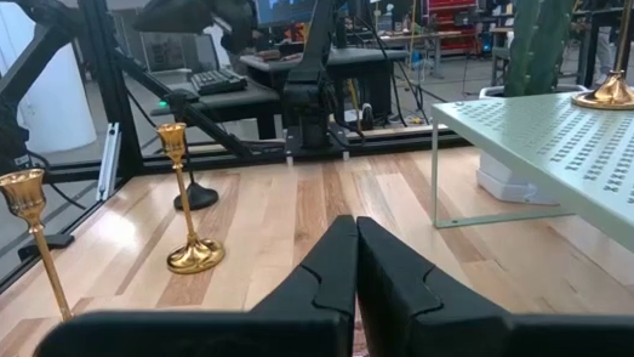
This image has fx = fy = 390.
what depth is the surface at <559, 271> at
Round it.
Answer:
Approximately 15 in.
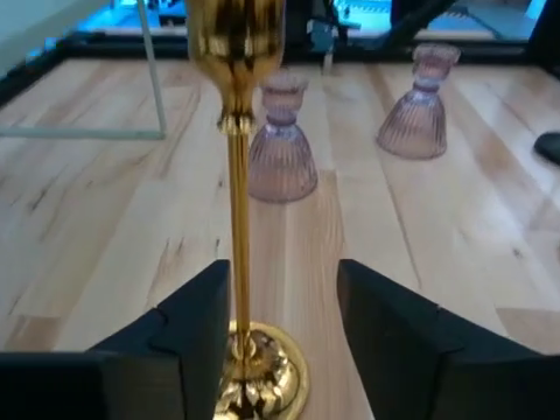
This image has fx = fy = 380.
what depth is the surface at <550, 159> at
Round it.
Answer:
Approximately 15 in.
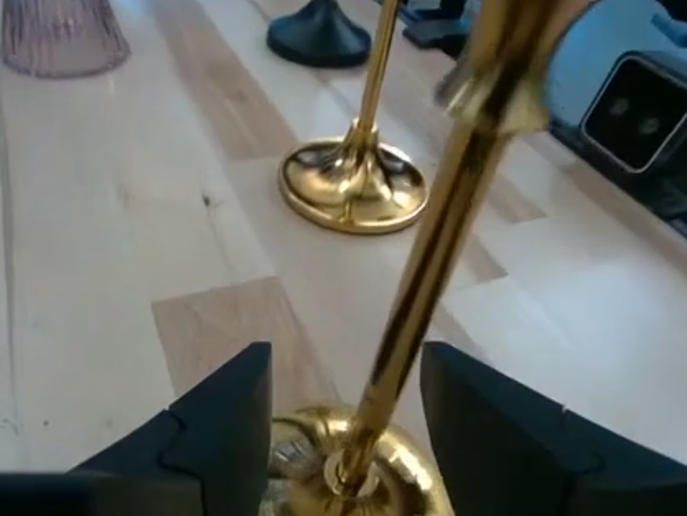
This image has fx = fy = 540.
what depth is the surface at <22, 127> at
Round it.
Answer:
Approximately 10 in.
